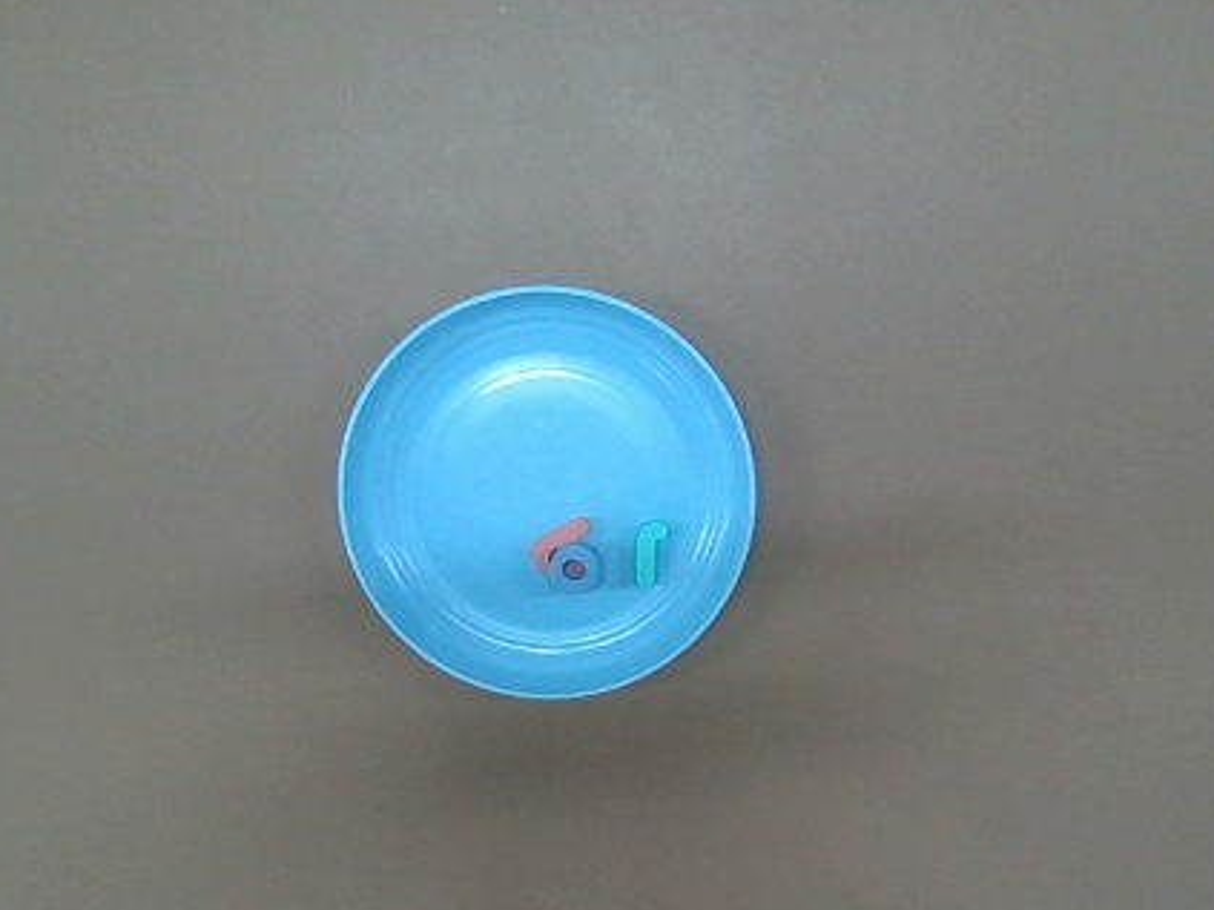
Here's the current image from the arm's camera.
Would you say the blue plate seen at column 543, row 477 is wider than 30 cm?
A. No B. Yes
A
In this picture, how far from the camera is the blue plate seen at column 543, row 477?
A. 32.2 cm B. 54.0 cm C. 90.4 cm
B
